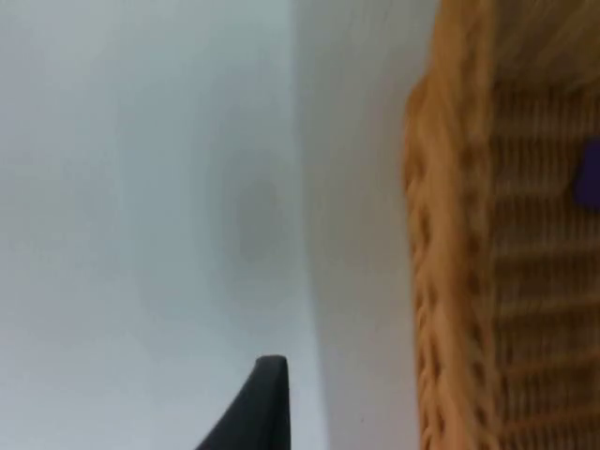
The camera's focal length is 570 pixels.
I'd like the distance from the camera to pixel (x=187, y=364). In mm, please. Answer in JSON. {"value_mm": 225}
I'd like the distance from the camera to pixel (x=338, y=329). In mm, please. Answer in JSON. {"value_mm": 247}
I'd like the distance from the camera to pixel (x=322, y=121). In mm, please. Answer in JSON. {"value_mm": 249}
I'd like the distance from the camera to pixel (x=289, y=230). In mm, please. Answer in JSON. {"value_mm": 242}
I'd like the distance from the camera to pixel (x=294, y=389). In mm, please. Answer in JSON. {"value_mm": 239}
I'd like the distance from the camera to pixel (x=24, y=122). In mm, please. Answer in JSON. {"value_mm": 208}
